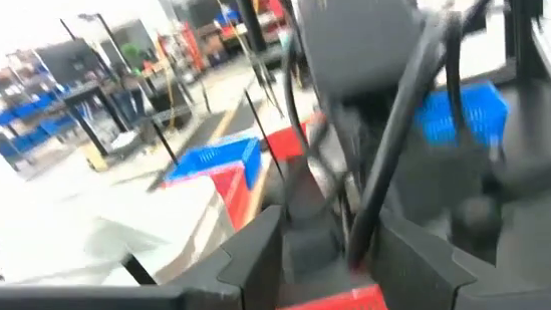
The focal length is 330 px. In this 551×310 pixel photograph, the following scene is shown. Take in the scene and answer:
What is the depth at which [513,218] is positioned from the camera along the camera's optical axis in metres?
0.35

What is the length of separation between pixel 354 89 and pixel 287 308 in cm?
29.5

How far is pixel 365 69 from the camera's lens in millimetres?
164

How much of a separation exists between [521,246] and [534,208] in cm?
6.3

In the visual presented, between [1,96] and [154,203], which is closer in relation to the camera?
[154,203]

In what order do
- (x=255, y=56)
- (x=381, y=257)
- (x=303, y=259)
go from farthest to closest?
(x=255, y=56)
(x=303, y=259)
(x=381, y=257)

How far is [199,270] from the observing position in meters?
0.07

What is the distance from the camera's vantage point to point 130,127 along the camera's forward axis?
166.90 inches

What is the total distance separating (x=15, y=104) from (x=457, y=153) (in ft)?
17.07

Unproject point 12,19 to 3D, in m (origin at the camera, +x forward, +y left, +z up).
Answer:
(3.992, 3.043, 1.571)

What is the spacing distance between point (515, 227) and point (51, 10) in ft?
16.73

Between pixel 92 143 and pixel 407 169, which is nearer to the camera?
pixel 407 169

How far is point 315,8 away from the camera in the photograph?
18.0 centimetres

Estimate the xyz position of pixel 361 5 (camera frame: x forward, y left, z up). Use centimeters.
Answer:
(17.2, -4.6, 8.0)

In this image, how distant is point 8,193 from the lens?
14.794 feet

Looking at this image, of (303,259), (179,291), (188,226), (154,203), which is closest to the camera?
(179,291)

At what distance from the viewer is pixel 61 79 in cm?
379.0

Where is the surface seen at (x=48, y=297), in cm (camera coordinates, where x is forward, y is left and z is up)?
(3.6, 2.5, -1.6)

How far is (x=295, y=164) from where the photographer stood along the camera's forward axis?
0.65 m

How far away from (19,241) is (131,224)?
11.807 feet

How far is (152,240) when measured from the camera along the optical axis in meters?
0.43

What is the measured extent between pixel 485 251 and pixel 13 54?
522.7cm

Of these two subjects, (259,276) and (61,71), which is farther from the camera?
(61,71)
